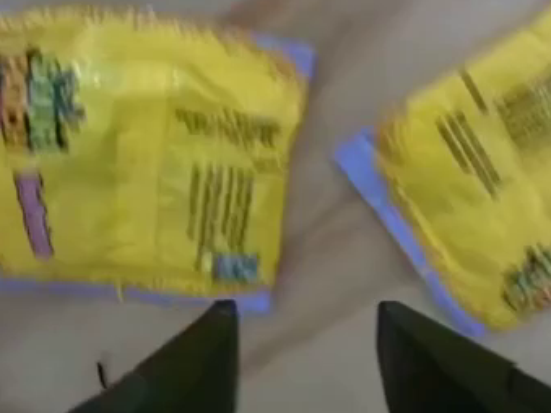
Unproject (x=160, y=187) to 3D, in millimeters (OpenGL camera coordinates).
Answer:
(-29, 5, -132)

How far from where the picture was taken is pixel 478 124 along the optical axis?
133mm

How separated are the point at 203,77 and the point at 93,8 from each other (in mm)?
29

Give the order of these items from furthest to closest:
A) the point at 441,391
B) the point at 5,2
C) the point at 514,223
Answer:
the point at 514,223 > the point at 5,2 > the point at 441,391

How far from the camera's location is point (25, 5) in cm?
11.9

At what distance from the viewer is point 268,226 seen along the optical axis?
14.2cm

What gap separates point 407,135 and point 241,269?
57 millimetres

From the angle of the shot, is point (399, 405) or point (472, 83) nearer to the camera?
point (399, 405)

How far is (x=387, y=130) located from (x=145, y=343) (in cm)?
9.7

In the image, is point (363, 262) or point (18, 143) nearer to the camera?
point (18, 143)

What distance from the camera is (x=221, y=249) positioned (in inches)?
5.65

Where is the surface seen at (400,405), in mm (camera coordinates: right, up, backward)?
(22, -35, -91)

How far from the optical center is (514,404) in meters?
0.063

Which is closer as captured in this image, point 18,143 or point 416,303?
point 18,143

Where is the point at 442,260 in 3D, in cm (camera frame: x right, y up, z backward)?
(4.7, -1.5, -14.9)

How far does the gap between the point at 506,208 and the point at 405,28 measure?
0.055 meters

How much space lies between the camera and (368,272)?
0.155 m

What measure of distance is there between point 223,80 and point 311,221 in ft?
0.154

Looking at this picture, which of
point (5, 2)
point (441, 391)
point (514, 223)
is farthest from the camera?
point (514, 223)

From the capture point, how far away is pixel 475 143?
0.134 metres

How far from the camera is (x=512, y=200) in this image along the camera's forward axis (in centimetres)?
14.1

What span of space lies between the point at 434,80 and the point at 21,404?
0.537ft

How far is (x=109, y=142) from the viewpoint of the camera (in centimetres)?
12.6
